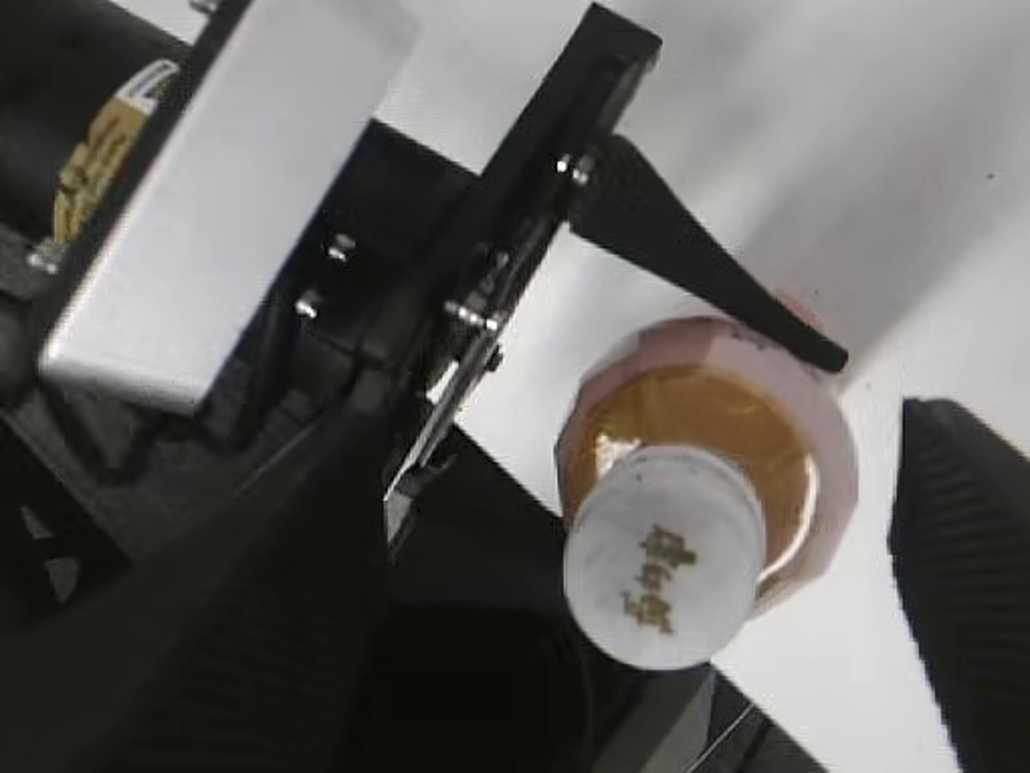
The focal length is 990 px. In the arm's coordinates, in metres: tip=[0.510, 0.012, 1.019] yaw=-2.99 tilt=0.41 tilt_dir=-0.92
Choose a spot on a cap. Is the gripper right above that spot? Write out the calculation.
Cap: at (665, 556)
Going straight down, the gripper lands at: (712, 376)
Offset right in the image ≈ -0.002 m
Offset up in the image ≈ -0.019 m
Image right, in the arm's axes = (cos(yaw), sin(yaw)) = (cos(-2.99), sin(-2.99)) = (-0.989, -0.151)
Image up, in the arm's axes = (-sin(yaw), cos(yaw)) = (0.151, -0.989)
Move = offset right × image right + offset up × image up = -0.002 × (-0.989, -0.151) + (-0.019) × (0.151, -0.989) = (-0.001, 0.019) m
New position = tip + move = (0.510, 0.012) + (-0.001, 0.019) = (0.509, 0.031) m
Distance to move = √((-0.001)² + 0.019²) = 0.019 m
Lined up (within 0.02 m)? 0.019 < 0.02, so yes
